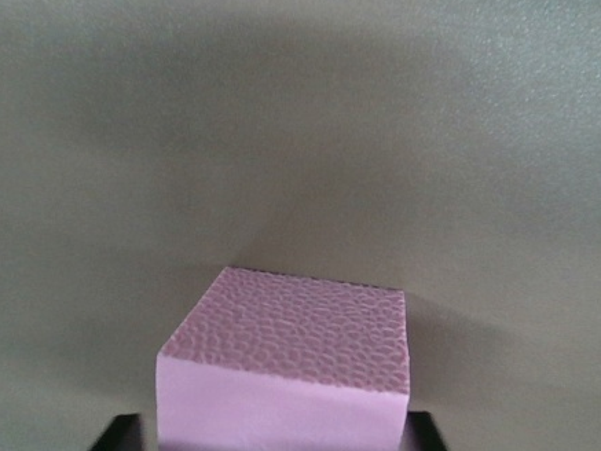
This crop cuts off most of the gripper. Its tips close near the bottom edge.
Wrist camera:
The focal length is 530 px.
how far should the hand go to the side and up or down to be in front of the pink block at (283, 413)
Getting the TCP in line with the pink block at (283, 413) takes 5 millimeters right and 23 millimeters up.
How far is the pink block at (283, 413) from where the picture was taken?
The camera sees the pink block at (283, 413) at a depth of 123 millimeters.
